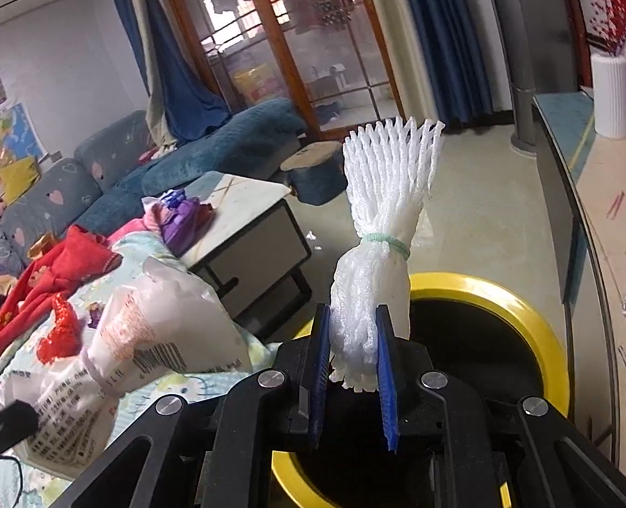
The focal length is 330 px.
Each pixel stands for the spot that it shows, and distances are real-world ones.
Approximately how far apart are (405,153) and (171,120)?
2.653m

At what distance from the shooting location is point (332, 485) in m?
0.253

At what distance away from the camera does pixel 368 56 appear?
1954 millimetres

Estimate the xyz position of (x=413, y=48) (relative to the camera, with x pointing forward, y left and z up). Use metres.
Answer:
(1.515, -0.524, 1.128)

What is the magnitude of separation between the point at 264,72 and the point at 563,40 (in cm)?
214.0

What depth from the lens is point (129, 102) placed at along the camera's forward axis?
114.89 inches

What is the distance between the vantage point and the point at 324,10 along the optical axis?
1.865 metres

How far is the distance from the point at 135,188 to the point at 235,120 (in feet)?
2.974

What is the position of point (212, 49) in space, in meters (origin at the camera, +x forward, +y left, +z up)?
(2.380, 0.914, 1.727)

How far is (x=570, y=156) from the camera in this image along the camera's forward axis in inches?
20.28

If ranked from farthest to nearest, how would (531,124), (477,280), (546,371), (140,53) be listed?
(140,53) > (531,124) > (477,280) > (546,371)

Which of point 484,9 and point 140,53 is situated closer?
point 484,9

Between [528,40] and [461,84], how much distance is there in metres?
0.532

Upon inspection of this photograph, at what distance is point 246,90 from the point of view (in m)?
2.543

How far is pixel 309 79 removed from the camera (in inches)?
90.18

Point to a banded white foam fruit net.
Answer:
(382, 236)

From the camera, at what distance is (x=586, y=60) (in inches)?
37.04

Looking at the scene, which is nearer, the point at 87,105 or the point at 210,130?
the point at 210,130
